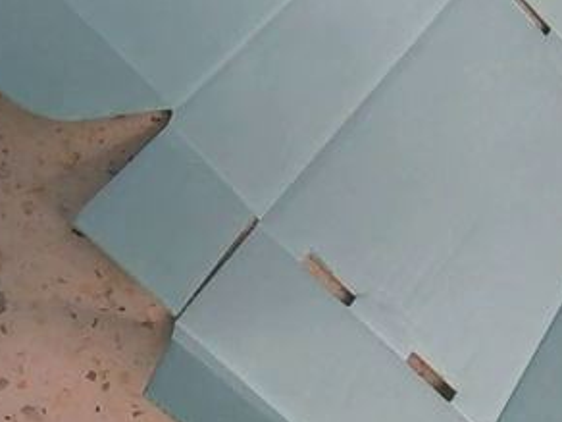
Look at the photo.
camera range to pixel [2, 99] (m) ... 0.200
distance camera to pixel [464, 64] (m) ... 0.274
farther one between pixel [168, 353] and pixel [493, 128] ... pixel [493, 128]
pixel [179, 76] distance from viewpoint (m) ... 0.224
distance pixel [179, 76] to pixel [291, 155] (m) ... 0.041
